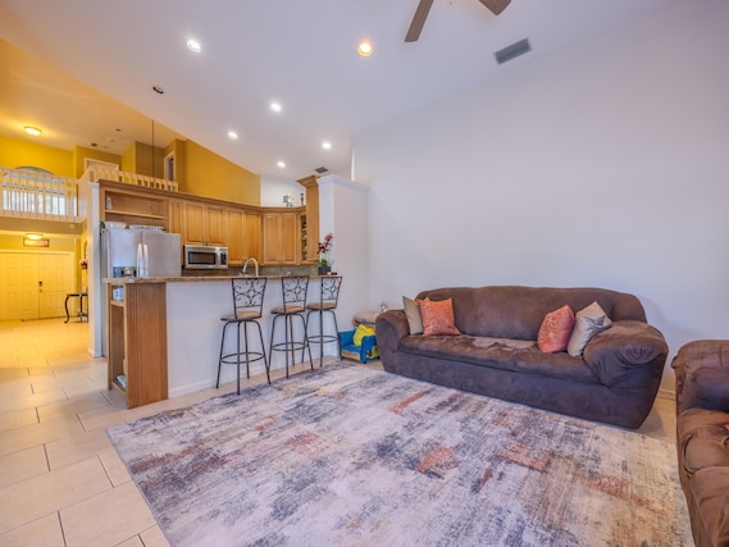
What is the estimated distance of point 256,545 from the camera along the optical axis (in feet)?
4.30

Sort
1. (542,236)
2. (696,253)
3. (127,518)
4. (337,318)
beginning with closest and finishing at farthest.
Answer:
1. (127,518)
2. (696,253)
3. (542,236)
4. (337,318)

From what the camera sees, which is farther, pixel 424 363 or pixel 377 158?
pixel 377 158

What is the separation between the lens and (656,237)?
305cm

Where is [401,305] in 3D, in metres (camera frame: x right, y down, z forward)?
(0.52, 0.47, 4.75)

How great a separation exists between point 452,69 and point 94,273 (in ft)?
18.3

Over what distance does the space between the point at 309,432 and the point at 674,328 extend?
3245 mm

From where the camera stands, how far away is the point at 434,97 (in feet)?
14.0

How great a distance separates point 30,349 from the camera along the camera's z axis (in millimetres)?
4813

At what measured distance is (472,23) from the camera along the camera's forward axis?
3.19 m

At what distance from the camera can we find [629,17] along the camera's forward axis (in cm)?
310

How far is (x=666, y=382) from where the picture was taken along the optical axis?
3.05 meters

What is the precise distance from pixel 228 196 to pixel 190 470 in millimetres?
6485

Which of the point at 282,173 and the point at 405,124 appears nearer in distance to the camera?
the point at 405,124

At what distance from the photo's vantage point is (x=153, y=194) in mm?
5791

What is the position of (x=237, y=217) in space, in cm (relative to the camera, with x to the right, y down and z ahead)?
(-276, -122, 684)

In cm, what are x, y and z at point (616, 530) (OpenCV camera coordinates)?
(107, 109, 143)

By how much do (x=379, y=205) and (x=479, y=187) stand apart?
1.49 m

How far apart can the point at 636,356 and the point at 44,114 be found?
11.0 meters

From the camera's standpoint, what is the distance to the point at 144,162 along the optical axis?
8.58 m

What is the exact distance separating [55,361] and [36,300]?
21.9ft

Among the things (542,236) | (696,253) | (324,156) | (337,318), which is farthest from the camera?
(324,156)

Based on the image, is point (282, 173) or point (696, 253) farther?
point (282, 173)
